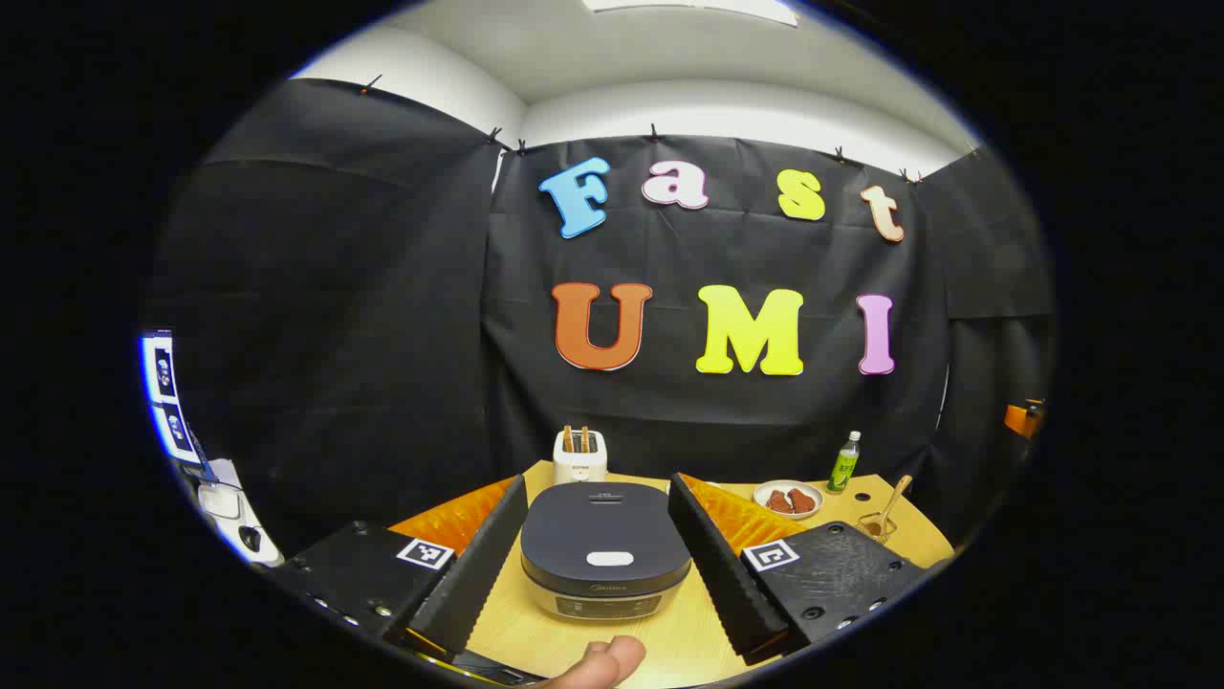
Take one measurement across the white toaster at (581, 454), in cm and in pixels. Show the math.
Actual size ≈ 11.4 cm
Opposite edges: (552, 456), (606, 453)
Size in the image = √((606 − 552)² + (456 − 453)²) = 54 px
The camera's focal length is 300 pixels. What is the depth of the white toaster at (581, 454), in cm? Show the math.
Depth = focal length × actual size ÷ size in the image = 300 × 11.4 ÷ 54 = 63.3 cm
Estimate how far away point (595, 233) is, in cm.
90.2
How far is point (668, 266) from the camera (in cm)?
87.4
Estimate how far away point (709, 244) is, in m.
0.851
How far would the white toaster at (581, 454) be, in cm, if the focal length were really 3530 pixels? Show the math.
Depth = focal length × actual size ÷ size in the image = 3530 × 11.4 ÷ 54 = 745.2 cm
